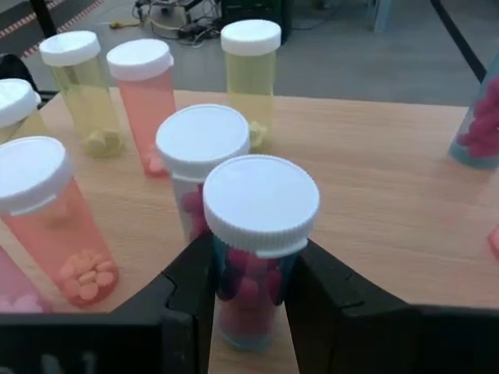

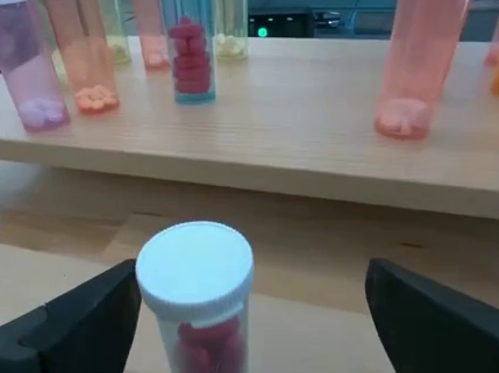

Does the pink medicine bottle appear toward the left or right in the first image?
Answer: Left
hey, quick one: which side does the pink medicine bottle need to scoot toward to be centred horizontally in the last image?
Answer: Left
